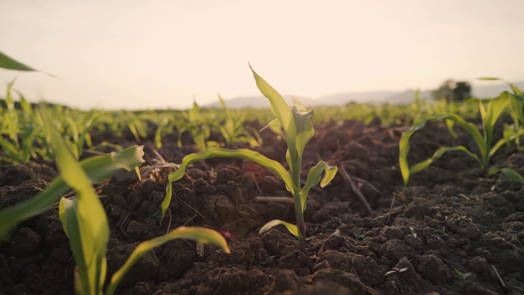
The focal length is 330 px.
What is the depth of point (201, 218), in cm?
54.2
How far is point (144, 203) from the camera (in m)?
0.538
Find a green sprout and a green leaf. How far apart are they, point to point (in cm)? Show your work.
Green sprout: at (294, 159), depth ≈ 42.6 cm
Green leaf: at (226, 154), depth ≈ 40.2 cm
Gap across the image ≈ 8.4 cm
Depth gap = 42.6 − 40.2 = 2.4 cm
Straight-line distance = √(gap across the image² + depth gap²) = √(8.4² + 2.4²) = 8.7 cm
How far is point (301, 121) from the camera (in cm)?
41.5
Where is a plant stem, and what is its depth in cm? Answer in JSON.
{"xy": [299, 222], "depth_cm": 43.4}
